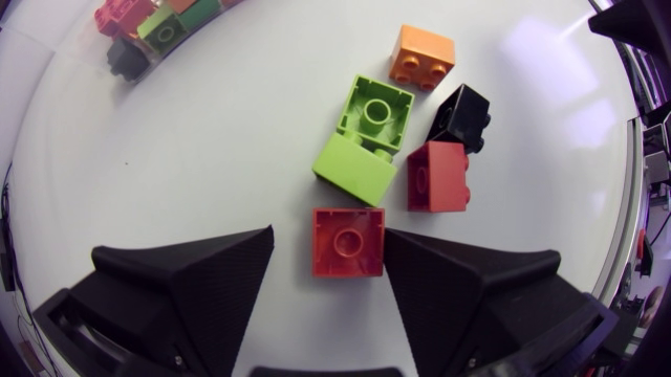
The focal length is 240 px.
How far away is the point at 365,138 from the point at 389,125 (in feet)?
0.070

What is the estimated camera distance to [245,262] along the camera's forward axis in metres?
0.078

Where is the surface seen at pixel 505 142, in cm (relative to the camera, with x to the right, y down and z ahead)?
(12.4, -1.9, 12.9)

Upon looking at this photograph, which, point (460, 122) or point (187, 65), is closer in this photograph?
point (460, 122)

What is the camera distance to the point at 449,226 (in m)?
0.122

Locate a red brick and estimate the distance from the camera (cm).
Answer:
(348,243), 9.9 cm

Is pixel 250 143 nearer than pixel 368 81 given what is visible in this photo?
No

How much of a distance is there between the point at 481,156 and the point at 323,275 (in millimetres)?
118

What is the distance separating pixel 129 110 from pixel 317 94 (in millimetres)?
154

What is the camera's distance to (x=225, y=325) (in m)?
0.061

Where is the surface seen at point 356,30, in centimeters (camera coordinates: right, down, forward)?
(2.1, -9.6, 14.2)

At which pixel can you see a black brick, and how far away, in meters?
[460,113], 0.099 meters

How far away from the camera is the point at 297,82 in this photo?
0.137 meters

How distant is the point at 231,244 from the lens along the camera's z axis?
0.227 ft

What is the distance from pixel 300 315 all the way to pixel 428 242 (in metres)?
0.089

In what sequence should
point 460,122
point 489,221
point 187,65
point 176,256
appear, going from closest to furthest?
point 176,256 < point 460,122 < point 489,221 < point 187,65

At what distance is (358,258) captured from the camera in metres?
0.099

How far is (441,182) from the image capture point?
9.5 cm

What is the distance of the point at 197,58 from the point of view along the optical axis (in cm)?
14.3

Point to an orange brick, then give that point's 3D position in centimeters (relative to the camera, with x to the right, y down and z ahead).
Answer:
(421, 58), at (5.0, -5.9, 10.7)
